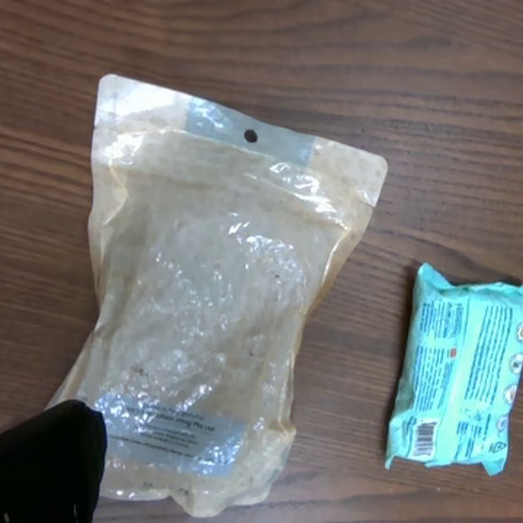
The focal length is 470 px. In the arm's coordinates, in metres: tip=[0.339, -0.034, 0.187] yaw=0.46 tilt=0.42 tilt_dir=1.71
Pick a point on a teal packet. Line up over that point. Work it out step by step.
Teal packet: at (472, 318)
Where the gripper would land: (276, 308)
Error right in the image ≈ 0.115 m
Error up in the image ≈ -0.008 m
Image right, in the arm's axes = (cos(yaw), sin(yaw)) = (cos(0.46), sin(0.46)) = (0.896, 0.444)
Image up, in the arm's axes = (-sin(yaw), cos(yaw)) = (-0.444, 0.896)
Move = error right × image right + error up × image up = 0.115 × (0.896, 0.444) + (-0.008) × (-0.444, 0.896) = (0.107, 0.044) m
Goal = tip + move = (0.339, -0.034) + (0.107, 0.044) = (0.446, 0.010) m
Distance to move = √(0.107² + 0.044²) = 0.116 m
Already lined up (within 0.02 m)? 0.116 ≥ 0.02, so no
